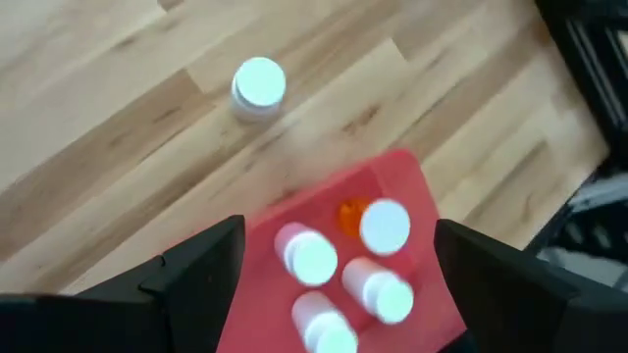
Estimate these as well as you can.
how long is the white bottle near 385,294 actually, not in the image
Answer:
~75 mm
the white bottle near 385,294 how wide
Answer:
~39 mm
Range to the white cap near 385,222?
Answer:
~269 mm
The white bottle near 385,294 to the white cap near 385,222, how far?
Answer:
~61 mm
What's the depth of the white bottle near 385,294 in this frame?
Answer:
~265 mm
